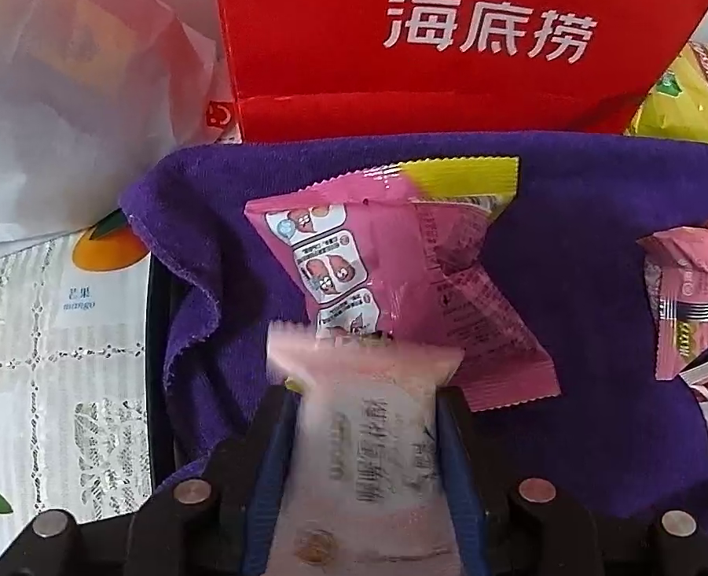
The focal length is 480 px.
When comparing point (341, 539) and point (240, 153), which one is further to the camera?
point (240, 153)

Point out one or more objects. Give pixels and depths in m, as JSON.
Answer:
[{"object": "purple towel", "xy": [592, 234], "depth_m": 0.234}, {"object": "pale pink snack packet", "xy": [365, 470], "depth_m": 0.102}]

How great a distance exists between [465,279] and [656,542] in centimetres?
10.6

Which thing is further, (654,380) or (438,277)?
(654,380)

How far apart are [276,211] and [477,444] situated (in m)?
0.111

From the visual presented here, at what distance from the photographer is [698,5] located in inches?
6.12

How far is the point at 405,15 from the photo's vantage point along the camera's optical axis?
0.170 metres

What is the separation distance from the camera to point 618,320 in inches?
8.42

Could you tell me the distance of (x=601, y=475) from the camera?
18.0 cm

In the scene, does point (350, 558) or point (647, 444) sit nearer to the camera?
point (350, 558)

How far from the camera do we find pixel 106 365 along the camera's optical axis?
19.1 centimetres

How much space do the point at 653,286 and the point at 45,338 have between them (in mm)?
294

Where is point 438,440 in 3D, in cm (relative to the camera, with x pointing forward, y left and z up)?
(10.8, -2.0, -3.6)

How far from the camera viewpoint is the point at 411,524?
0.338ft

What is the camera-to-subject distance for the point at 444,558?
10.1 cm

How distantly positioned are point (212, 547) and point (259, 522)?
0.011 meters

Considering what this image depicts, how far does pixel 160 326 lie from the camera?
0.170 m

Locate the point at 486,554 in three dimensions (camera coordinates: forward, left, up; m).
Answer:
(0.069, -0.022, -0.044)
